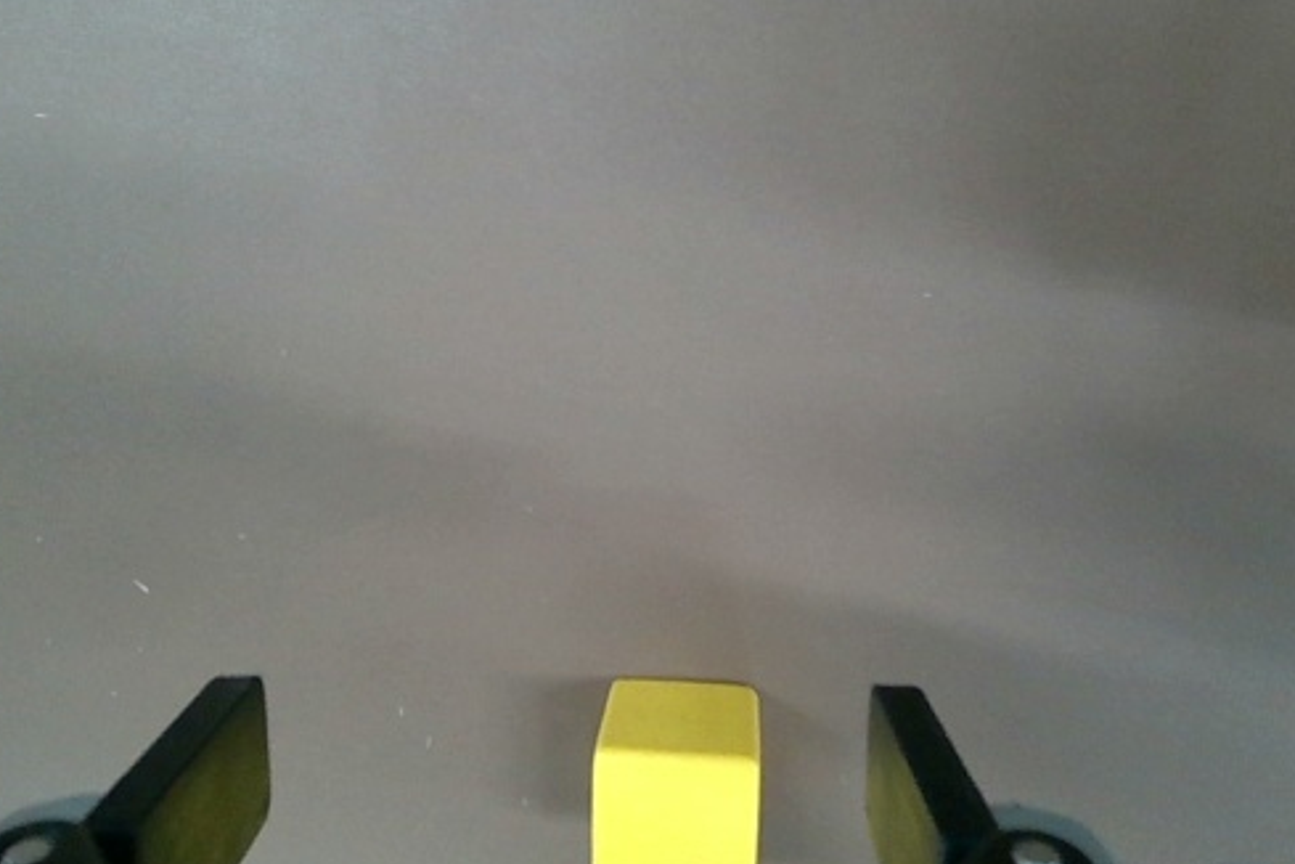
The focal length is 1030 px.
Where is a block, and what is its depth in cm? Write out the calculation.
Location: (676, 767)
Endpoints: (595, 790), (759, 798)
Size in the image = sqrt((759 - 595)**2 + (798 - 790)**2) = 164 px
True size ~ 4.9 cm
Distance = focal length * true size / size in the image = 1030 * 4.9 / 164 = 30.8 cm
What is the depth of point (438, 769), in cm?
36.2
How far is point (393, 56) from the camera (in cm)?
32.7
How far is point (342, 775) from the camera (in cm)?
36.5
